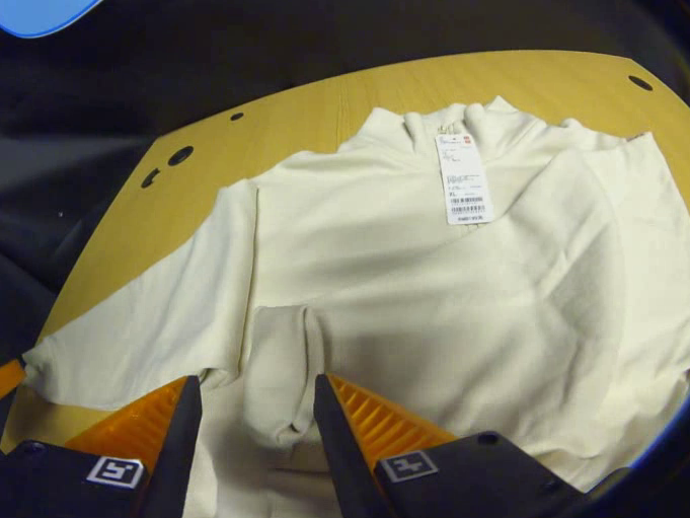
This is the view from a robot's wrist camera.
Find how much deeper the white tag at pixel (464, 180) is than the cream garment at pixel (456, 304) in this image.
Around 6.0 centimeters deeper.

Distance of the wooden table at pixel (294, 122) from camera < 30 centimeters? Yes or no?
no

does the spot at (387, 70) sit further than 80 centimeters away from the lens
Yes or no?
no

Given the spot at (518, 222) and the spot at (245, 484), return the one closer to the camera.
It looks like the spot at (245, 484) is nearer.

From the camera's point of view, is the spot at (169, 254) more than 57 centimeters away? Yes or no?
no

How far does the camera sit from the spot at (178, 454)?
7.5 centimeters from the camera.

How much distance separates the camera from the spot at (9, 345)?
Maybe 42.8 centimeters.

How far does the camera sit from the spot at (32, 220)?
Looks like 49.3 centimeters.

